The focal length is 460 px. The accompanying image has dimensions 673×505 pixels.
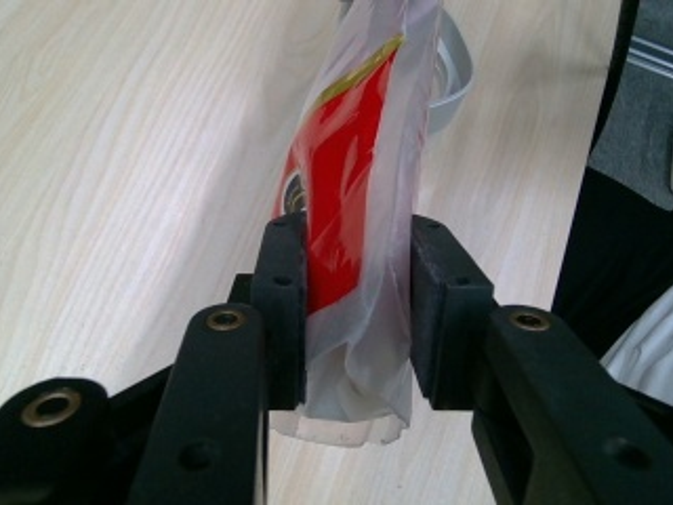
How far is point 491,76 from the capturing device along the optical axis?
38.6 cm

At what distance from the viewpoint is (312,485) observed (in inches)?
11.43

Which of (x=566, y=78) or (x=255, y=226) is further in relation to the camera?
(x=566, y=78)

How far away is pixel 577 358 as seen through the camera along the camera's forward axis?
0.068 metres

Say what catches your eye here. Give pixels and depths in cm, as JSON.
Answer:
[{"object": "pouch", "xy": [350, 232], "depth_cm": 9.6}, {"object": "table", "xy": [66, 188], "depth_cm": 32.7}]

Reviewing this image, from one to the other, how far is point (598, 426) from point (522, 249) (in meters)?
0.311

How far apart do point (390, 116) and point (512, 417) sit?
0.062m

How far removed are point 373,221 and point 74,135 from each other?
13.00 inches

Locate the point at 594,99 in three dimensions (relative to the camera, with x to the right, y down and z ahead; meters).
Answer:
(0.217, -0.129, 0.389)

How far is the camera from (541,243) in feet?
1.147

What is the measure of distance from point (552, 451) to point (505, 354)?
0.057 feet

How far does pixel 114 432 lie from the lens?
0.063 m

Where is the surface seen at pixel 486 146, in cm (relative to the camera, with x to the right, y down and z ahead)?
(12.0, -8.5, 36.8)

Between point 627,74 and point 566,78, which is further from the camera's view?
point 627,74

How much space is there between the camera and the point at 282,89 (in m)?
0.365

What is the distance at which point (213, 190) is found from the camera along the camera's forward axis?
337mm

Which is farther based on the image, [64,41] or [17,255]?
[64,41]

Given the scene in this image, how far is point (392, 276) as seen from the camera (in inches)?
3.69
